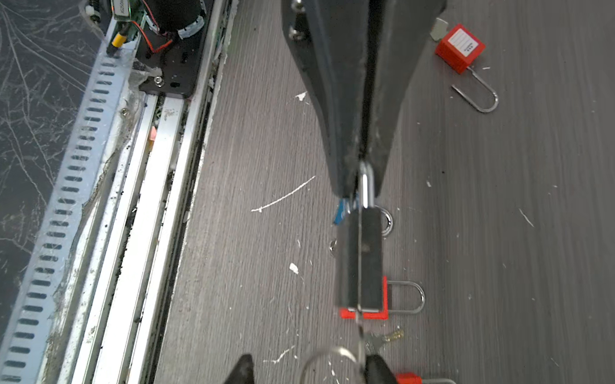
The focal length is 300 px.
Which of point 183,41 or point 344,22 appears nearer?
point 344,22

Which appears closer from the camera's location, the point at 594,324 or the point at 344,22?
the point at 344,22

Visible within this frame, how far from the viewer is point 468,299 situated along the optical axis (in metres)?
0.312

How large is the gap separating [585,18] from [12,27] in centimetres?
74.7

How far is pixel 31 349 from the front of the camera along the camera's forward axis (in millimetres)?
277

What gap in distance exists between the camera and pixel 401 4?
0.084m

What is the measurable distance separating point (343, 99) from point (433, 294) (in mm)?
281

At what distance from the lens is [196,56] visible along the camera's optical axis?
14.15 inches

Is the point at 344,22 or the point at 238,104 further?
the point at 238,104

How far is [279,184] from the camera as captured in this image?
33.6 centimetres

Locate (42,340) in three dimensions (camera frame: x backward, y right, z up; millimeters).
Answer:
(-279, -244, -128)

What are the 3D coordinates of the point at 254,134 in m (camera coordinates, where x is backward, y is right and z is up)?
(-0.350, -0.061, 0.062)

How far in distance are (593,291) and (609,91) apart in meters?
0.254

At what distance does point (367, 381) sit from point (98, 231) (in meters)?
0.315

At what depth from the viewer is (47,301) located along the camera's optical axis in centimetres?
28.8

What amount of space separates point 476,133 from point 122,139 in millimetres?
409

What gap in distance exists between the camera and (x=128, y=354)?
287 millimetres

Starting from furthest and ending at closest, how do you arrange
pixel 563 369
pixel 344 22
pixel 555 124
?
pixel 555 124
pixel 563 369
pixel 344 22

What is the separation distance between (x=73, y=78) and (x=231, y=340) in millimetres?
325

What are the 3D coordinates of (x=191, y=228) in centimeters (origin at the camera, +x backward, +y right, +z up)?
(-31.9, -12.2, -3.6)

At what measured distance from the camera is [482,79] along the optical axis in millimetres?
386

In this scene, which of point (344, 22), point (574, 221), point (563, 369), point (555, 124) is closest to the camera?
point (344, 22)

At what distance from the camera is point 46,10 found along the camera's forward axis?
37.1 cm
